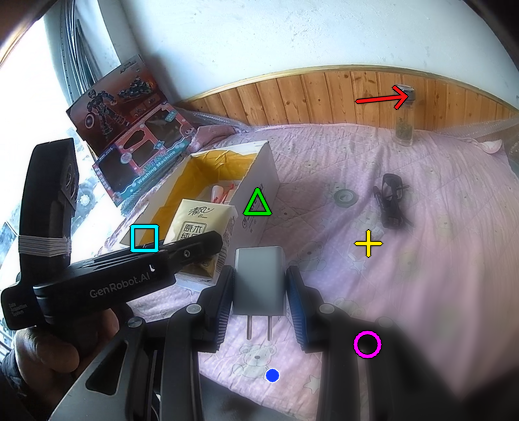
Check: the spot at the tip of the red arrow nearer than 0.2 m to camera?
no
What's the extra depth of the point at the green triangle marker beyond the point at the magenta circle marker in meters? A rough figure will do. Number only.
0.30
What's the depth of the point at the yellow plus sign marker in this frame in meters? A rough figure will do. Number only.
0.30
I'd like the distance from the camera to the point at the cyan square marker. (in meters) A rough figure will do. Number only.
0.37
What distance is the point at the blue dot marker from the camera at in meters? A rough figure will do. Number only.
0.21
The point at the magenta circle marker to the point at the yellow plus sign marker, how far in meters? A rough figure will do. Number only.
0.27
